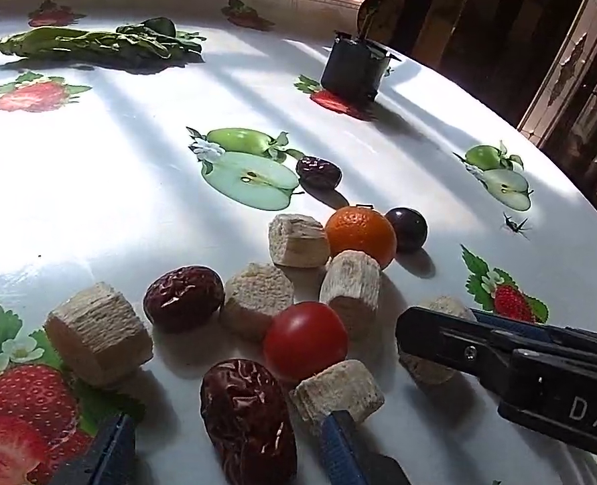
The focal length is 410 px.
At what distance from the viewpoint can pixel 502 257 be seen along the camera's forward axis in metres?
0.274

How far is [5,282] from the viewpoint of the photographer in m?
0.134

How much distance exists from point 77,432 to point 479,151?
0.422m

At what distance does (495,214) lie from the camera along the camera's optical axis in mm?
322

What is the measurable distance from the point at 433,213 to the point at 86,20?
1.483 ft

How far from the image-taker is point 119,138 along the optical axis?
22.8 centimetres

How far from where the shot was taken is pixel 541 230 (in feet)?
1.091

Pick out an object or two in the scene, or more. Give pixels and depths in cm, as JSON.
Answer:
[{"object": "cherry tomato", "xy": [305, 341], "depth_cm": 13.1}, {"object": "wrinkled red date", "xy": [246, 426], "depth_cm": 10.4}, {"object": "black can", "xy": [355, 66], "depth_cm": 37.2}, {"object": "dark plum", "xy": [407, 227], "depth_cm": 22.3}]

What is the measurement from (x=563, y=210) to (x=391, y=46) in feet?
3.988

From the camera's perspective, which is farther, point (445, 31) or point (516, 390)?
point (445, 31)

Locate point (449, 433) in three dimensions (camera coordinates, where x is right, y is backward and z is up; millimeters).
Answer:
(68, -154, -77)

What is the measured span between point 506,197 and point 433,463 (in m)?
0.286

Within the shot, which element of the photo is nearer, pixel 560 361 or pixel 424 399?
pixel 560 361

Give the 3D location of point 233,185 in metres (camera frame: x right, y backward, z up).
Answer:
(-0.035, -0.224, 0.032)

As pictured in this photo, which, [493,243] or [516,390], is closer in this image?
[516,390]

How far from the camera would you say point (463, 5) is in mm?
1066

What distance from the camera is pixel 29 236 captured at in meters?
0.155

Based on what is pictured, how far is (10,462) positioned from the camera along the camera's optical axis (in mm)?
90
